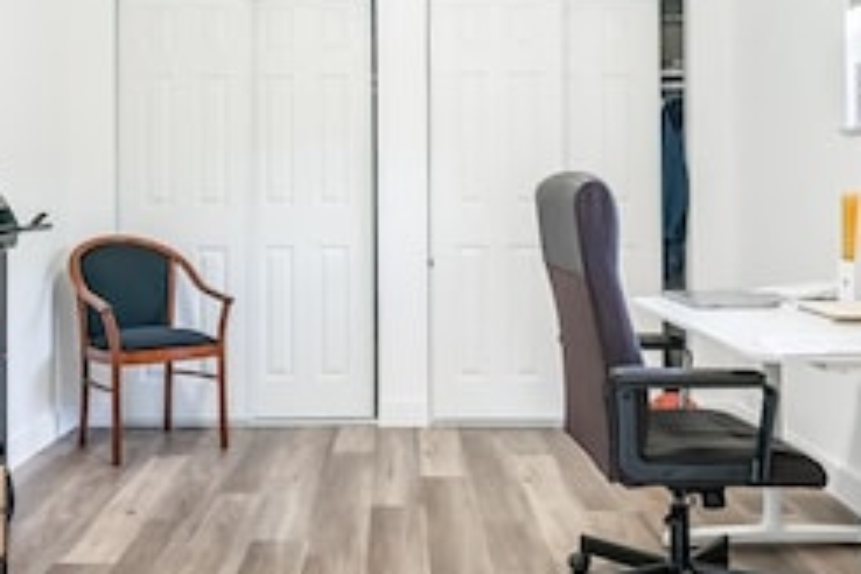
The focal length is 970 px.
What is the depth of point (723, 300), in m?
2.931
